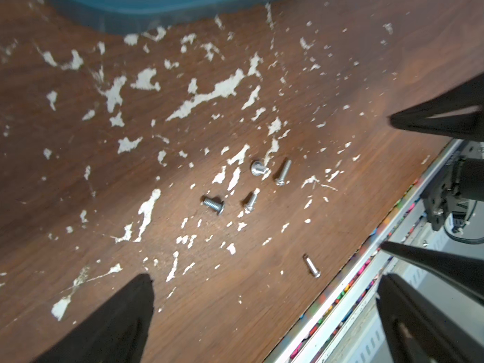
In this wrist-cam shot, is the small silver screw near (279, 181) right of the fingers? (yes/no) Yes
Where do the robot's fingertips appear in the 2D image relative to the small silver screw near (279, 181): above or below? Below
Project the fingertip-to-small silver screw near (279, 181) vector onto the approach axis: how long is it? 0.112m
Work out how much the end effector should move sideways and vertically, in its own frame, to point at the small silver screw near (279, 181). Right: 0.015m and down: 0.026m
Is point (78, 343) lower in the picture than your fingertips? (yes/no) Yes
